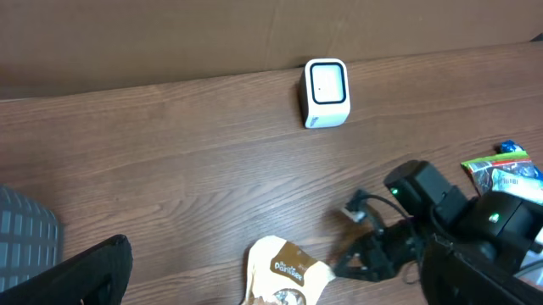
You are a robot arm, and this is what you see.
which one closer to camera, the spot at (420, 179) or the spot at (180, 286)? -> The spot at (420, 179)
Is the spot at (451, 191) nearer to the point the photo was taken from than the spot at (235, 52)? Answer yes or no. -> Yes
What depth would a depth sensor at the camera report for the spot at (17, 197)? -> 354 mm
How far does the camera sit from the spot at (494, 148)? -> 658 mm
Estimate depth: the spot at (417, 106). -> 667 mm
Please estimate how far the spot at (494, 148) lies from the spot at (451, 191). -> 425 mm
